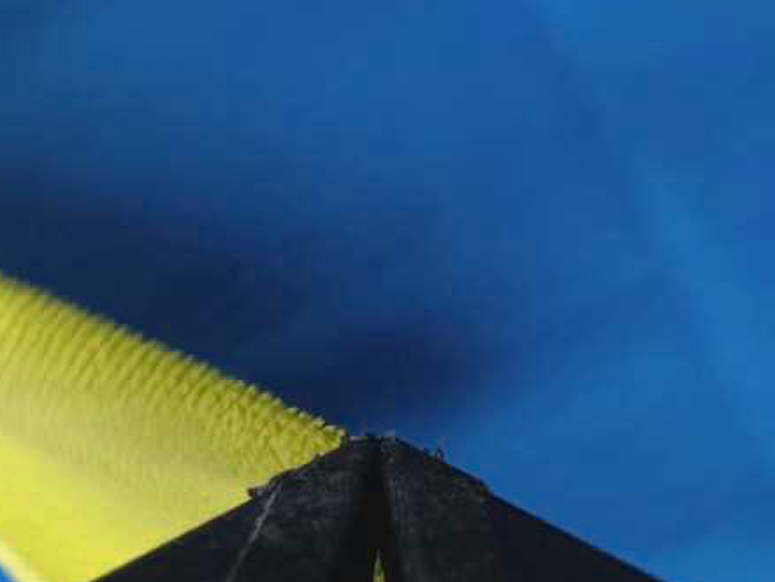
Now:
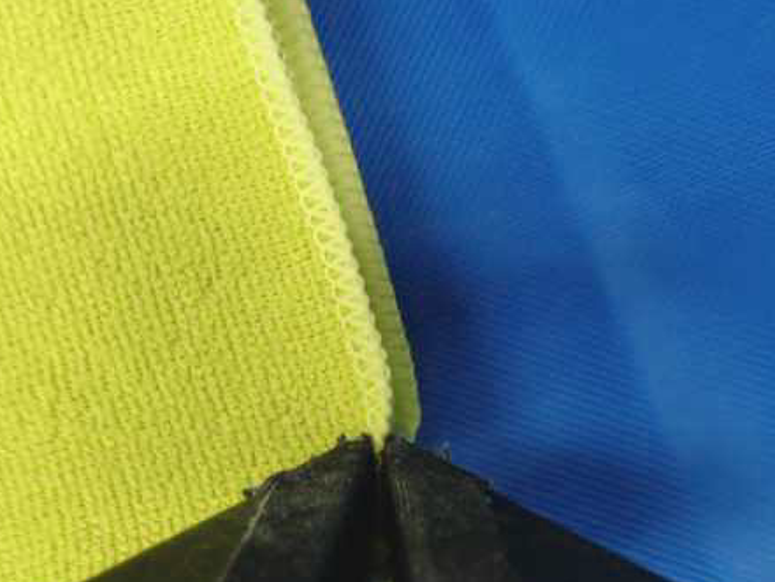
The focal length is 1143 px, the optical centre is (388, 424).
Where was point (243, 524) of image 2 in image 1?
on the gripper
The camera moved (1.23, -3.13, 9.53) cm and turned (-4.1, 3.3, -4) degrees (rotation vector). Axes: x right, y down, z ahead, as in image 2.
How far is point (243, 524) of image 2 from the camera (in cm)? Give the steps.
In image 1: it moves with the camera, so can't triangulate
Estimated depth: about 11.2 cm
